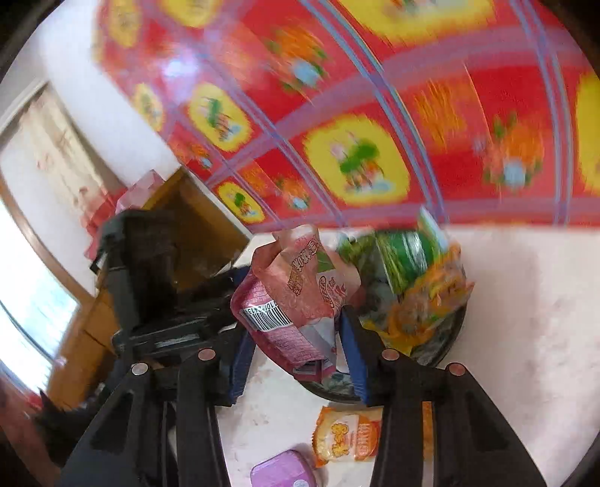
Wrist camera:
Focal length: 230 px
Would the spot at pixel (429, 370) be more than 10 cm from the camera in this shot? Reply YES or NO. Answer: NO
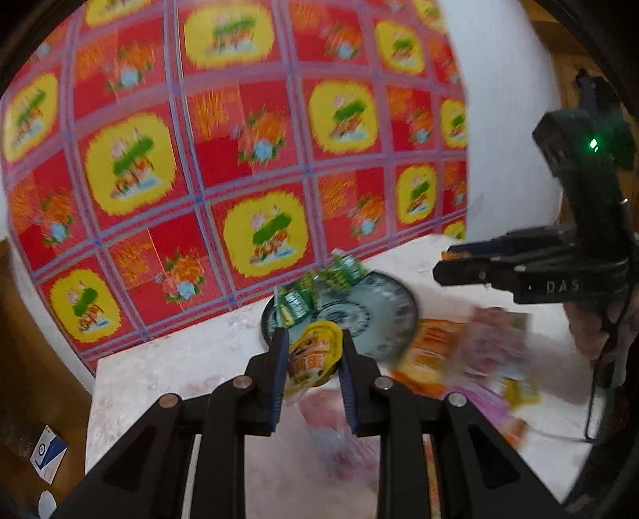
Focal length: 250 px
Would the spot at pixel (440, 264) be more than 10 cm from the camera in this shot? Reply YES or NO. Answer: YES
